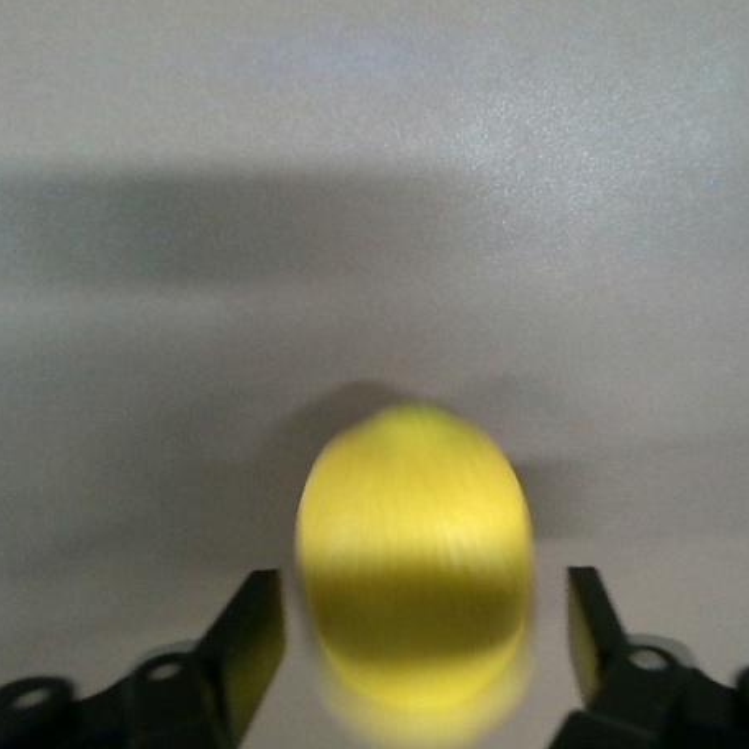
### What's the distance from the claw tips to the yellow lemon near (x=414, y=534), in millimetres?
18

